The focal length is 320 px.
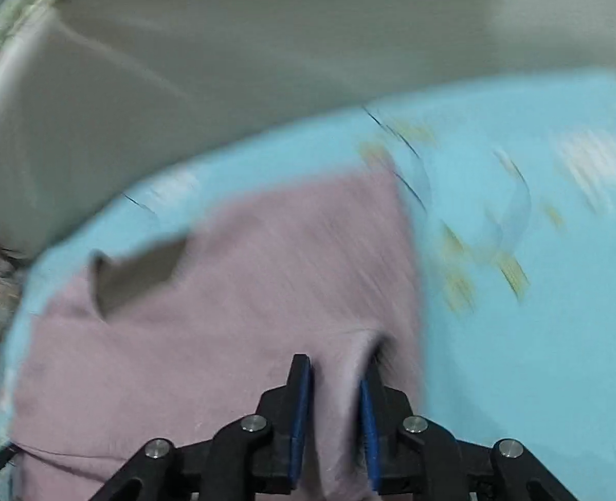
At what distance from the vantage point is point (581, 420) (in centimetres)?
7.6

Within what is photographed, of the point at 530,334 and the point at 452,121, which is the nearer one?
the point at 530,334

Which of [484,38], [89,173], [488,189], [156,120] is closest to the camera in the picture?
[488,189]

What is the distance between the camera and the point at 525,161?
166 mm

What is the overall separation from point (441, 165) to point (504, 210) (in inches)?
2.26

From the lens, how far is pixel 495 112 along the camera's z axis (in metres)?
0.21

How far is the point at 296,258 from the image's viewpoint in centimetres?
16.2

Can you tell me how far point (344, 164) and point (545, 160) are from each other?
0.490 ft

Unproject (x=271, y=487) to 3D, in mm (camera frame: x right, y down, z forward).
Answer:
(-10, 55, 59)

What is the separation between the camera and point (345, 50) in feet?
0.80

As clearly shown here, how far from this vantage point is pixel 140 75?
25.6cm

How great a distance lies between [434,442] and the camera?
6.3cm

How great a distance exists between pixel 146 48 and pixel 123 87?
0.166 ft

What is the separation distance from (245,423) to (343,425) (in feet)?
0.12

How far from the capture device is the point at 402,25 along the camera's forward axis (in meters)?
0.22

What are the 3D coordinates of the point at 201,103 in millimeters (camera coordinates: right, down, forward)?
(-108, -148, 282)

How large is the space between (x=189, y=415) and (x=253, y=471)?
0.299 feet

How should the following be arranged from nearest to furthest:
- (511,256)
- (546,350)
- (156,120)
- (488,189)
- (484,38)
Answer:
1. (546,350)
2. (511,256)
3. (488,189)
4. (484,38)
5. (156,120)

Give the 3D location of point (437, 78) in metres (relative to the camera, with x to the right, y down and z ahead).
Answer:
(0.116, -0.164, 0.247)

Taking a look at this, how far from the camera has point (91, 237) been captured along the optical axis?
0.36 metres

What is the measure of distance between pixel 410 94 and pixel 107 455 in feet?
1.21

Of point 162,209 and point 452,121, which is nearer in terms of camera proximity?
point 452,121
